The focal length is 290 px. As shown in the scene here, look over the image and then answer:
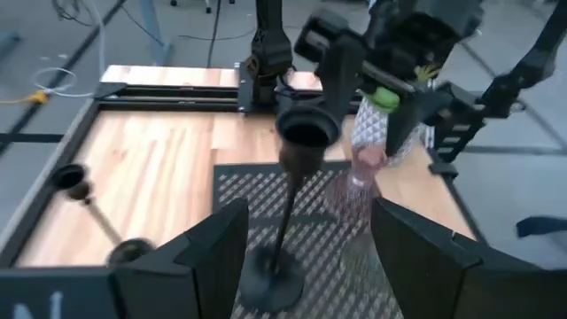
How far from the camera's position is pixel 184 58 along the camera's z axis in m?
2.32

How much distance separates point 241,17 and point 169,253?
10.863 feet

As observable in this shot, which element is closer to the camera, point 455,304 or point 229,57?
point 455,304

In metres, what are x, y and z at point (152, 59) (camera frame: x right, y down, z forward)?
(-1.072, -0.828, 2.299)

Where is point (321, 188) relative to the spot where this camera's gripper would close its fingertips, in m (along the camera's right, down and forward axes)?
(0.037, 0.015, 0.270)

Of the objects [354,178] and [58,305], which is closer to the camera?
[58,305]

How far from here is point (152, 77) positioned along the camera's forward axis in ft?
2.38

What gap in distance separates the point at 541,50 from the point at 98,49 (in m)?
2.88

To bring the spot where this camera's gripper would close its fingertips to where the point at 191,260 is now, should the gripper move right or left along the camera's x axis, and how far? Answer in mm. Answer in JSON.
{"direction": "left", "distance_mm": 30}

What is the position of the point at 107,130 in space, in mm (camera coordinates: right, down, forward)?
(-372, -66, 594)

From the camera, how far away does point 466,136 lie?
2.580ft

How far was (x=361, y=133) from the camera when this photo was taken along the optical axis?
581 millimetres

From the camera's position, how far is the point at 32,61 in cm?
219.2

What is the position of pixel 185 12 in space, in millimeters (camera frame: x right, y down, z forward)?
(-1030, -1539, 2928)

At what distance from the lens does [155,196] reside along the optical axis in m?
0.50

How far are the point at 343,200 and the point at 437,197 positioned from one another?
0.33 m

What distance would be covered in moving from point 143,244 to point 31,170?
157.9 centimetres

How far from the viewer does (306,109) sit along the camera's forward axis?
14.7cm

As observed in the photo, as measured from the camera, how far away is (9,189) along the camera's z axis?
56.14 inches

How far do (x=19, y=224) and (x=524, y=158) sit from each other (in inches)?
101.60

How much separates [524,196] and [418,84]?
1.97 meters

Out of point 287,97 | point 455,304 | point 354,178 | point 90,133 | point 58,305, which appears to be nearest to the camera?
point 58,305

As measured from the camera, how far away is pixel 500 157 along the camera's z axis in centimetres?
195.7

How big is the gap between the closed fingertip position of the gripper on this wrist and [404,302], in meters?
0.04

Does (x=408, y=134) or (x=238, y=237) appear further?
(x=408, y=134)

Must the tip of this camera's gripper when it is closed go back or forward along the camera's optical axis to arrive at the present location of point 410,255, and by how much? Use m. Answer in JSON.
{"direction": "back", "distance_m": 0.032}

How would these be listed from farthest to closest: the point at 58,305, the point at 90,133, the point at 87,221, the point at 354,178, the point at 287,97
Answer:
the point at 287,97
the point at 90,133
the point at 87,221
the point at 354,178
the point at 58,305
